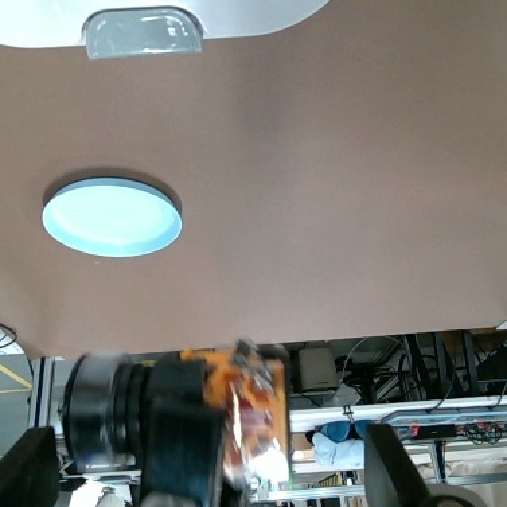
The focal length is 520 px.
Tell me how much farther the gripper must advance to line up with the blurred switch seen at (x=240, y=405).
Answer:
3.9 inches.
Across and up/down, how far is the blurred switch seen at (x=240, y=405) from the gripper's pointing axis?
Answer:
0.4 inches right / 1.3 inches down.
